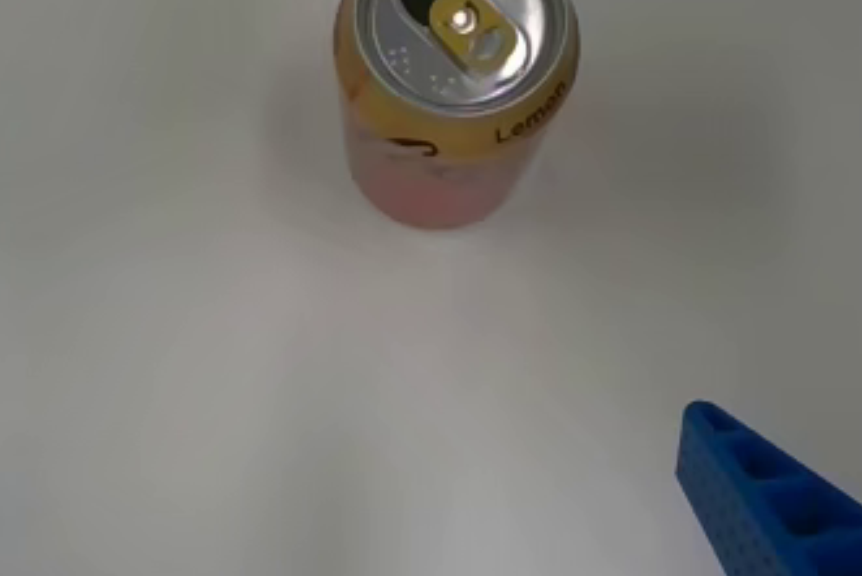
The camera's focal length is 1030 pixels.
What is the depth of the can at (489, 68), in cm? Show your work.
True size: about 6.2 cm
Edges: (338, 88), (576, 58)
Size in the image = sqrt((576 - 338)^2 + (88 - 58)^2) = 240 px
Depth = focal length * true size / size in the image = 1030 * 6.2 / 240 = 26.6 cm
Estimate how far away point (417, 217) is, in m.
0.347
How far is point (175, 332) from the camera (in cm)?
36.3
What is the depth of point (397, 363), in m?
0.355
